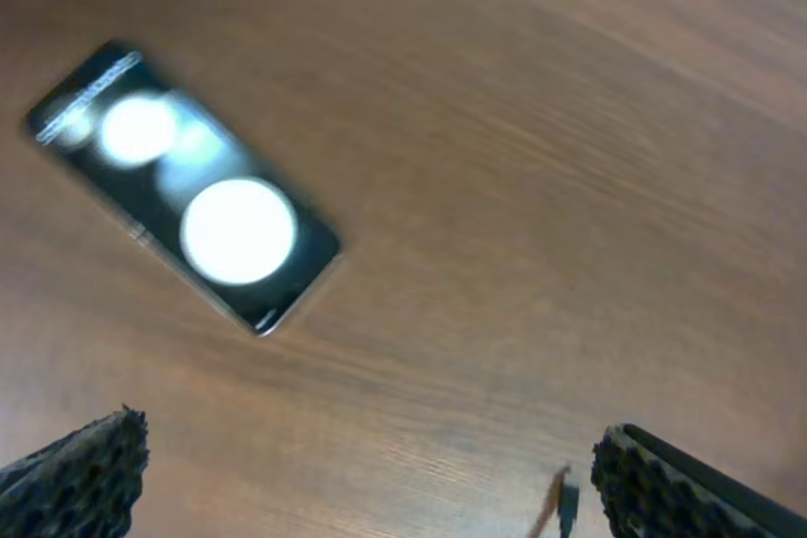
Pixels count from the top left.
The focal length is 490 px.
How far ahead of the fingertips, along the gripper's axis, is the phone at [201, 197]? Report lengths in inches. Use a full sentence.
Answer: The forward distance from the fingertips along the approach axis to the phone at [201, 197] is 7.0 in.
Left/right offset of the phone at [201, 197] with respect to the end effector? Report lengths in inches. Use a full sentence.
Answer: Lining my fingers up with the phone at [201, 197] takes a sideways move of 3.7 in to the left.
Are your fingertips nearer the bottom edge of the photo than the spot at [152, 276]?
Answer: Yes.
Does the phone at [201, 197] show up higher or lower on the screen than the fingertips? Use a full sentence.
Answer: In the picture, the phone at [201, 197] appears higher than the fingertips.
